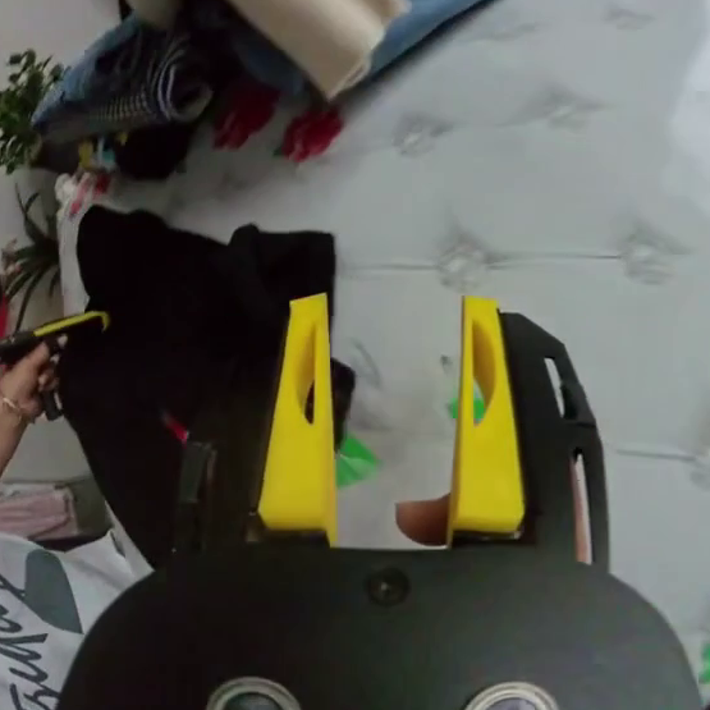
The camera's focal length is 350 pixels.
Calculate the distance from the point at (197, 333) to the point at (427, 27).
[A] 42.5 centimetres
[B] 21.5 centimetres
[A] 42.5 centimetres
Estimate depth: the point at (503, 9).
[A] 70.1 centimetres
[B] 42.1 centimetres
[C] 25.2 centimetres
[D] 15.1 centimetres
[C] 25.2 centimetres
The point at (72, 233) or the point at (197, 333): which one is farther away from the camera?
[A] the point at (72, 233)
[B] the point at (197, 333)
[A] the point at (72, 233)
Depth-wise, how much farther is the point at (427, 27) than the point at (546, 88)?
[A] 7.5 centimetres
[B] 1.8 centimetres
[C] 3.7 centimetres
[C] 3.7 centimetres
